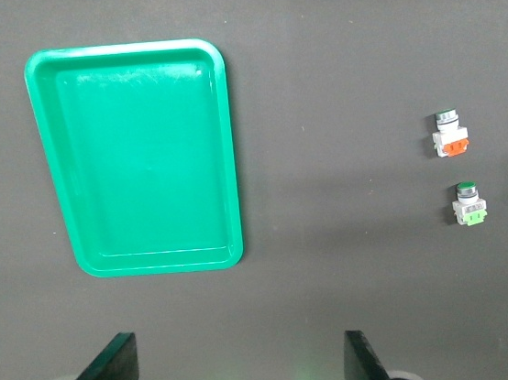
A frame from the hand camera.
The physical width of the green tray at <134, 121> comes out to 262 millimetres.
